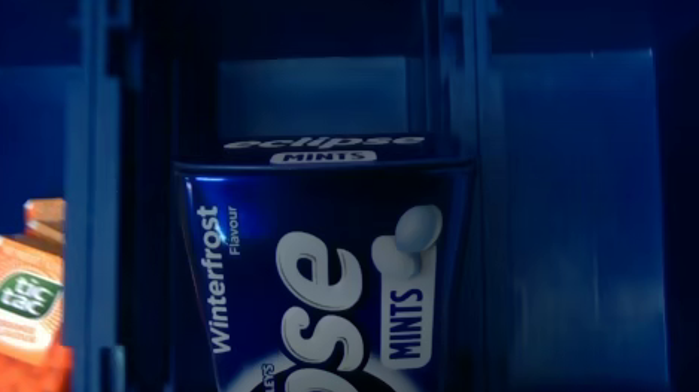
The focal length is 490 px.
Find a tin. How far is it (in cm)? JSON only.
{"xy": [325, 322], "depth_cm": 6.6}
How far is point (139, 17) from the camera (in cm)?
13.7
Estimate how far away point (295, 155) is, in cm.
6.6
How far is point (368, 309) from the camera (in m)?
0.066
